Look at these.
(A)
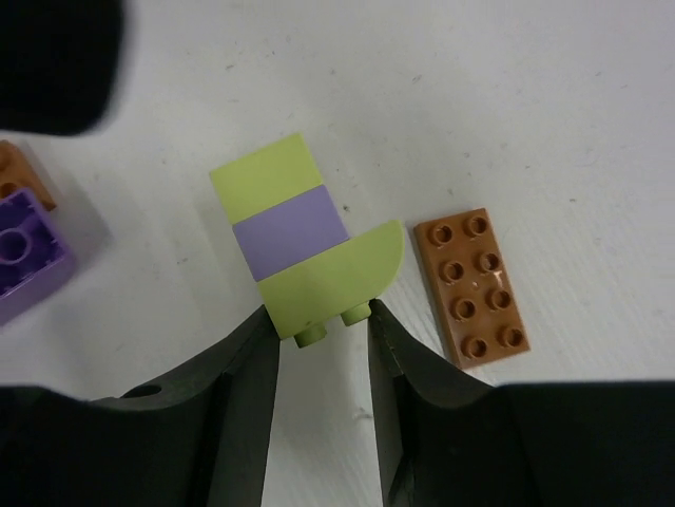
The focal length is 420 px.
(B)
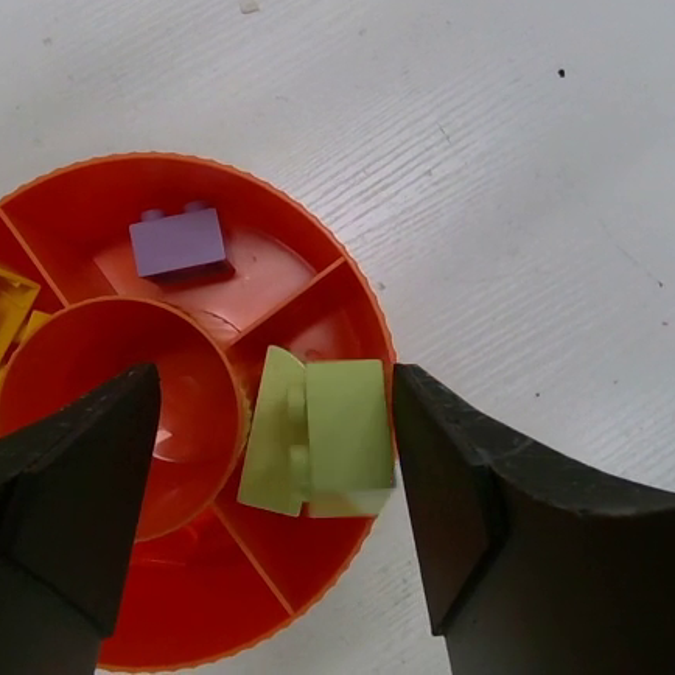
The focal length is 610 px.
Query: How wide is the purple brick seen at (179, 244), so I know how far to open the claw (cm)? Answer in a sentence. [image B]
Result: I'd put it at 2.0 cm.
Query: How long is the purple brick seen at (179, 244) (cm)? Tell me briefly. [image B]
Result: Approximately 3.1 cm.
